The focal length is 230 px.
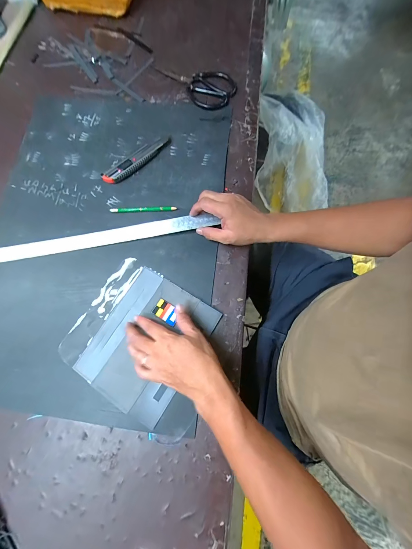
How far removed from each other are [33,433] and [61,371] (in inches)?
4.10

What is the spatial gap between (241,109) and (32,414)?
0.74 metres

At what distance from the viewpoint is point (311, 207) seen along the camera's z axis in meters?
1.27

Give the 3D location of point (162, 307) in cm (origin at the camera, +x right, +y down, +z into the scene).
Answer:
(-8.0, 6.1, 42.6)

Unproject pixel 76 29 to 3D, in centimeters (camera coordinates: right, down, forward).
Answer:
(-35.8, -68.1, 63.8)

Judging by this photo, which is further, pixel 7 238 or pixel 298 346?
pixel 7 238

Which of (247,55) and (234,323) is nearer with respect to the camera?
(234,323)

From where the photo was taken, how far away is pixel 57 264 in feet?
1.49

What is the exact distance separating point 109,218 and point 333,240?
427 millimetres

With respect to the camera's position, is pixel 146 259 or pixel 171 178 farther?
pixel 171 178

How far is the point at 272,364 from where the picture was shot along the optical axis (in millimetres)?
466

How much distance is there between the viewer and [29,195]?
1.636 ft

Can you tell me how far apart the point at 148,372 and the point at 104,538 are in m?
0.25

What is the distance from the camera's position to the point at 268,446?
0.29 m

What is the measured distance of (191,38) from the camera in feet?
1.90

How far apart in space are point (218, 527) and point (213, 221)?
0.49 m

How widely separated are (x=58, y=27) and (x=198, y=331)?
92.9cm

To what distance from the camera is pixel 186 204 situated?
46.9cm

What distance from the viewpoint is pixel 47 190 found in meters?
0.50

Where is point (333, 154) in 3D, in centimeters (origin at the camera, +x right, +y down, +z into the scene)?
(76.9, -72.7, 139.1)

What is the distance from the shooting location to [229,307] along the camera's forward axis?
42.5 centimetres

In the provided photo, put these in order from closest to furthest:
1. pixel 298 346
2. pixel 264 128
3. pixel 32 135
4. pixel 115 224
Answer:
1. pixel 298 346
2. pixel 115 224
3. pixel 32 135
4. pixel 264 128

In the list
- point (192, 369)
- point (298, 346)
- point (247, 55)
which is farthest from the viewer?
point (247, 55)
